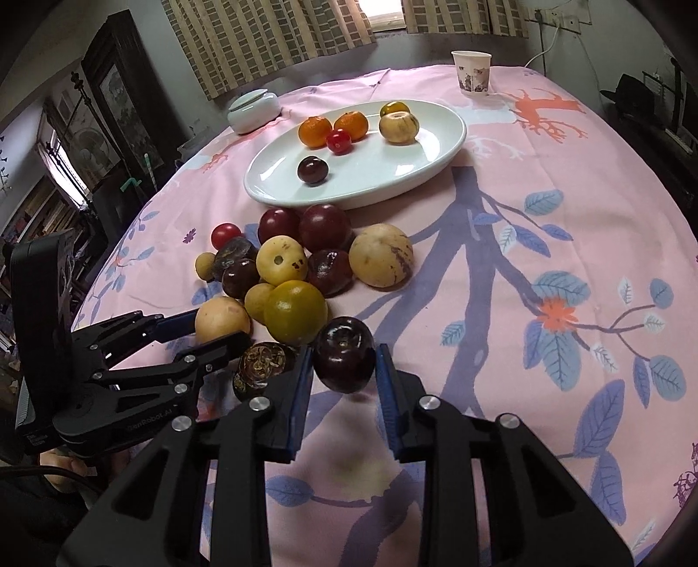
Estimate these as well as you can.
If the small yellow fruit at pixel column 255, row 300 were turned to face away from the tan speckled fruit at pixel column 381, row 257, which way would it face in the image, right or left?

left

When the tan speckled fruit at pixel column 381, row 257 is pulled away from the tomato at pixel column 226, row 231, which side of the tan speckled fruit at pixel column 381, row 257 goes last, left or right?

left

If an editor dragged the two together until they overlapped, respecting occlusion by depth, which of the tan speckled fruit at pixel column 381, row 257 or the tomato at pixel column 226, row 231 would get covered?

the tomato

